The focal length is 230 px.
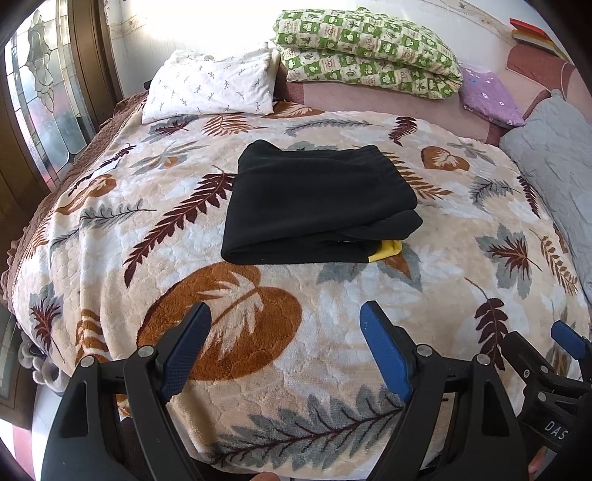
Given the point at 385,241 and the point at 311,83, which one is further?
the point at 311,83

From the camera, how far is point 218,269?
0.699 ft

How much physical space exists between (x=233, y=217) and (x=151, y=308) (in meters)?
0.117

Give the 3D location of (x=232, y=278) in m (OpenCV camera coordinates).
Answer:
(-0.048, 0.033, 0.207)

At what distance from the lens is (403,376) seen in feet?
0.209

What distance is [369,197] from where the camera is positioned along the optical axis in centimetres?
20.3

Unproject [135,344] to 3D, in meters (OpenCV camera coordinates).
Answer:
(-0.133, 0.091, 0.157)

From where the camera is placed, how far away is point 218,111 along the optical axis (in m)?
0.496

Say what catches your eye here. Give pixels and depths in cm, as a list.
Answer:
- leaf-print plush blanket [258,326]: 17.6 cm

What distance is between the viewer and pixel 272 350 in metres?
0.163

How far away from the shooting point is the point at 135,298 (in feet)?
0.609

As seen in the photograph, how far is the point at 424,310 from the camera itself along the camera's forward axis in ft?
0.583

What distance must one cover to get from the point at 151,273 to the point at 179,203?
116 millimetres

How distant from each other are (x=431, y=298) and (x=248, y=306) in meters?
0.176

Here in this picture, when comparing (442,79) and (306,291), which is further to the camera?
(442,79)

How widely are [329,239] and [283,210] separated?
0.048 m

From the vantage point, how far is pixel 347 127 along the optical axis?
1.508ft

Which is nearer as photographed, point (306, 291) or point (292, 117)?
point (306, 291)
